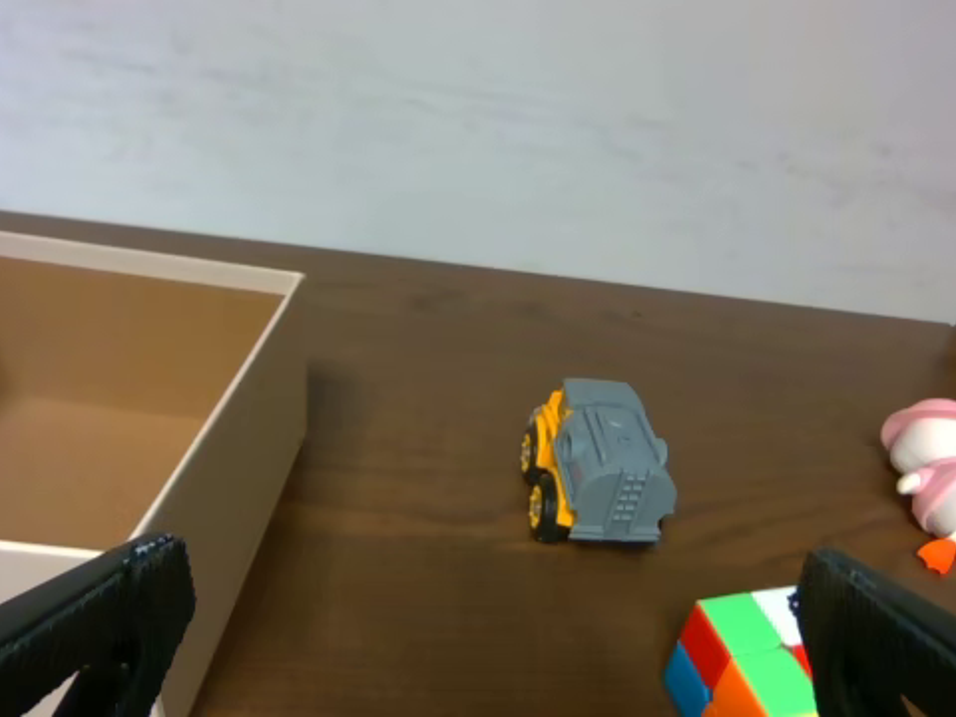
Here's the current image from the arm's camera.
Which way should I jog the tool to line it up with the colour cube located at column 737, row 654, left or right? Right.
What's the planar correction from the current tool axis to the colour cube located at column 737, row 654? Right by 90 mm; down by 125 mm.
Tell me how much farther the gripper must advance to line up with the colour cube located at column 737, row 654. 97 mm.
